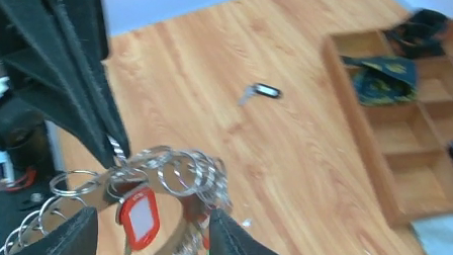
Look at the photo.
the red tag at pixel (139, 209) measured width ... 1.7cm
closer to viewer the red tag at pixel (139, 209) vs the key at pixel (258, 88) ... the red tag
